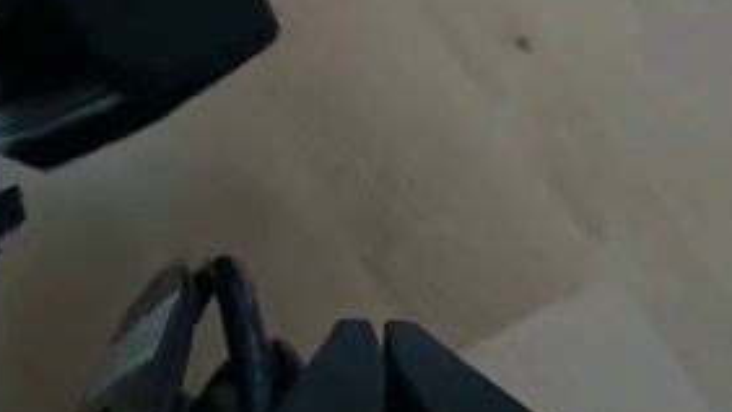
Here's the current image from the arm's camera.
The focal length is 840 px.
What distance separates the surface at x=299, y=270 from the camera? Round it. Its depth is about 0.18 m.
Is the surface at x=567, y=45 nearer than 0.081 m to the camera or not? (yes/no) no
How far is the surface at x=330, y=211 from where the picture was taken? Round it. Estimated at 0.18 m.
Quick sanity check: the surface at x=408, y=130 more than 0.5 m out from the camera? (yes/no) no
